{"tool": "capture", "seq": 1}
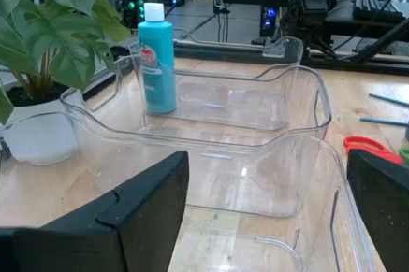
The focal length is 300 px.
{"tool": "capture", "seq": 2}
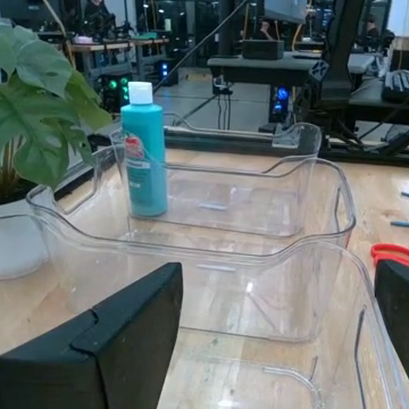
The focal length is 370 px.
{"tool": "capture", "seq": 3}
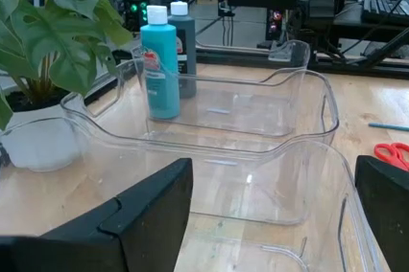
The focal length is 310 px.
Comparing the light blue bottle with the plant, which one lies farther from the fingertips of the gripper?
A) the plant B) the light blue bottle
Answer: B
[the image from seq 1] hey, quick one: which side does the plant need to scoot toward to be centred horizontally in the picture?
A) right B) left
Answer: A
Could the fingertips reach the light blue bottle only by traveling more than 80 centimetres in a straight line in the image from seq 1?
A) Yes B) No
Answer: B
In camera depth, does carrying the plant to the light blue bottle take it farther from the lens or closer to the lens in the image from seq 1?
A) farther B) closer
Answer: A
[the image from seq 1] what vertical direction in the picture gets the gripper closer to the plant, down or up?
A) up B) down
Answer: A
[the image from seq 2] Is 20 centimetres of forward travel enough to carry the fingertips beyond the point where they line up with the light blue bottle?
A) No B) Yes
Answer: A
